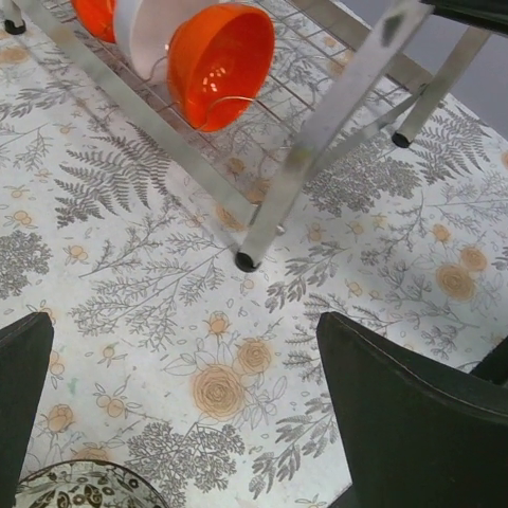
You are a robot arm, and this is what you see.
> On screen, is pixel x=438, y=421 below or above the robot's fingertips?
Below
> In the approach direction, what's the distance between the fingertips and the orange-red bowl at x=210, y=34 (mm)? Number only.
290
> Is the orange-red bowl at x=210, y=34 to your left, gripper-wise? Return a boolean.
False
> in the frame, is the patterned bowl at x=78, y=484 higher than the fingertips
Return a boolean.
False
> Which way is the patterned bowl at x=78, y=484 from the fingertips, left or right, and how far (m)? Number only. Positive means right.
-0.064
